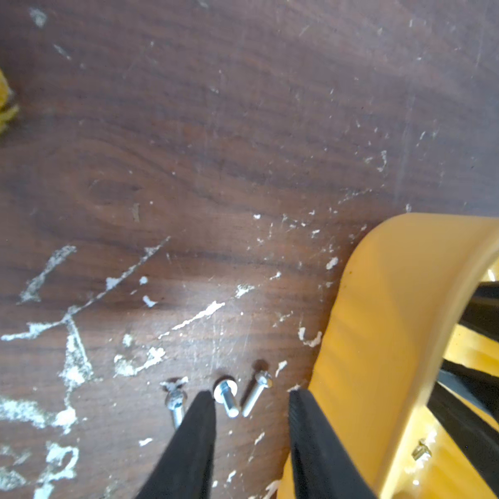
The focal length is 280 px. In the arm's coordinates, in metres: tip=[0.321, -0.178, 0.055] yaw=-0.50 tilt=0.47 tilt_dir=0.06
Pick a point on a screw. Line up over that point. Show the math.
Screw: pixel (225, 390)
Spot straight below the gripper: (213, 339)
Error right in the image ~ 0.004 m
Error up in the image ~ -0.025 m
Image right, in the arm's axes = (cos(yaw), sin(yaw)) = (cos(-0.50), sin(-0.50)) = (0.878, -0.479)
Image up, in the arm's axes = (-sin(yaw), cos(yaw)) = (0.479, 0.878)
Move = error right * image right + error up * image up = 0.004 * (0.878, -0.479) + (-0.025) * (0.479, 0.878) = (-0.008, -0.024) m
Goal = tip + move = (0.321, -0.178) + (-0.008, -0.024) = (0.313, -0.202) m
Distance to move = sqrt((-0.008)**2 + (-0.024)**2) = 0.025 m
Lined up to begin with (within 0.02 m)? 0.025 >= 0.02, so no
